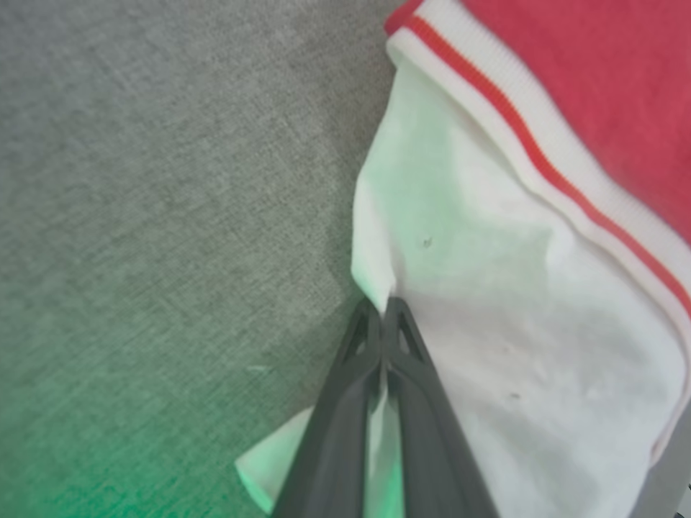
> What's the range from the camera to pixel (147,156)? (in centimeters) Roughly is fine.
9
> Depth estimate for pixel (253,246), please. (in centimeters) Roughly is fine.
9
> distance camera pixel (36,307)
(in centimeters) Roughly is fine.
8
